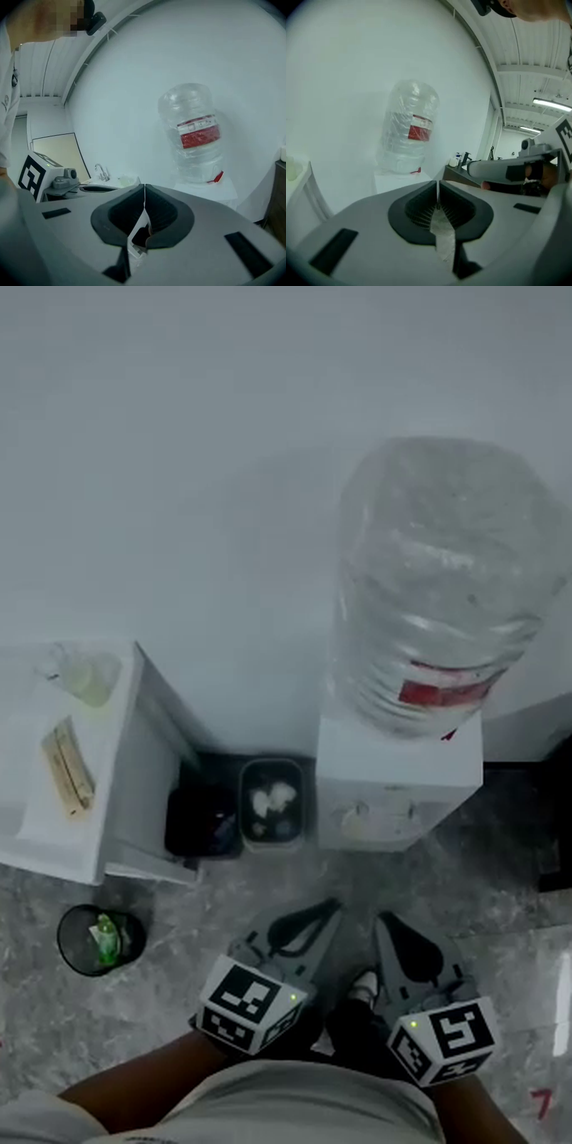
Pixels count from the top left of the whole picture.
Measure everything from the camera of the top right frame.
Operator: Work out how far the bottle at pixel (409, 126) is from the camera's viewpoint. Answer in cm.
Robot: About 32.6 cm
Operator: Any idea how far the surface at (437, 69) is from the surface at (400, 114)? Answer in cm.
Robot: About 60.1 cm
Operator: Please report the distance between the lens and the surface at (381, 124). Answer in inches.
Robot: About 18.3 in
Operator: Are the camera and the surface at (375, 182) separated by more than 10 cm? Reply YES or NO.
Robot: YES
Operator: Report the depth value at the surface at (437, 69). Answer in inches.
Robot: About 22.7 in
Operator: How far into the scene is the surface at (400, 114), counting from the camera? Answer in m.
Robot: About 0.312 m
